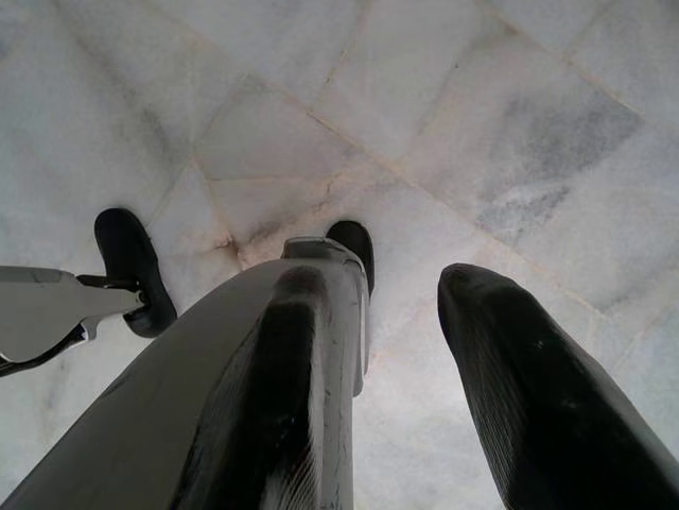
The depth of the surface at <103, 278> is 550 millimeters.
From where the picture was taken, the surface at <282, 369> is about 59 millimeters away.
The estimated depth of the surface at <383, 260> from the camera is 619 millimeters.
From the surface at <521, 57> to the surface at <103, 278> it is 634 millimeters.
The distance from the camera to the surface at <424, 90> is 599 millimeters.
